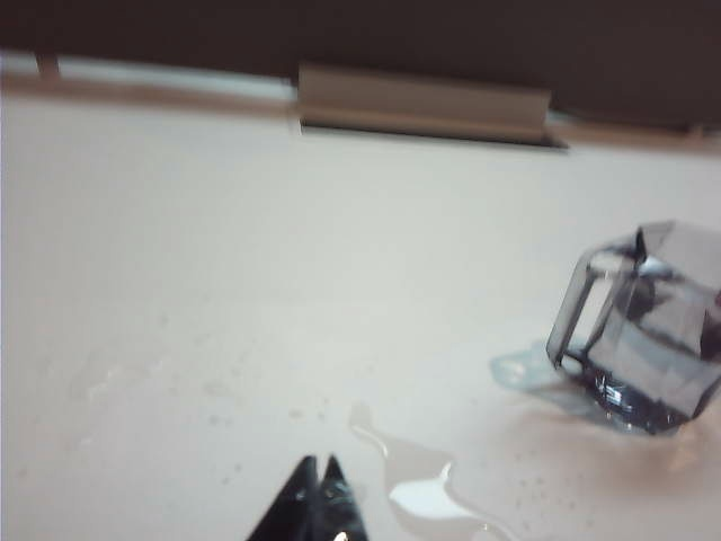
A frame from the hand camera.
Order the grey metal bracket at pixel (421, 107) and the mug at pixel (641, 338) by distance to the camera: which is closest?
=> mug
